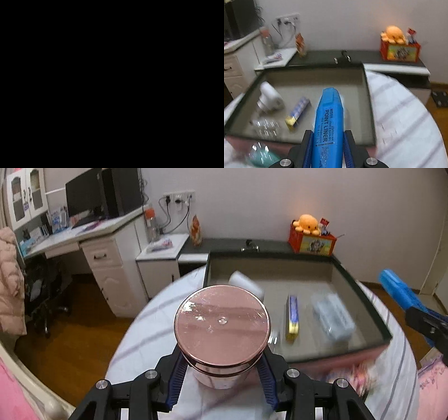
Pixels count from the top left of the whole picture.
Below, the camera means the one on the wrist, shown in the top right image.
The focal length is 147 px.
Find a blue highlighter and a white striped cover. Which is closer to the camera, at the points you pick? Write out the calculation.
Blue highlighter: at (327, 137), depth ≈ 10.4 cm
White striped cover: at (406, 125), depth ≈ 26.1 cm
Comparison: 10.4 < 26.1
Closer: blue highlighter
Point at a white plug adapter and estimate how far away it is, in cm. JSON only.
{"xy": [269, 97], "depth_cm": 30.4}
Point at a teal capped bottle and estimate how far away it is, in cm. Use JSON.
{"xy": [261, 155], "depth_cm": 20.0}
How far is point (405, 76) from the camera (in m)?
1.035
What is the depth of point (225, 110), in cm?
35.7
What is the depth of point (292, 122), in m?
0.275
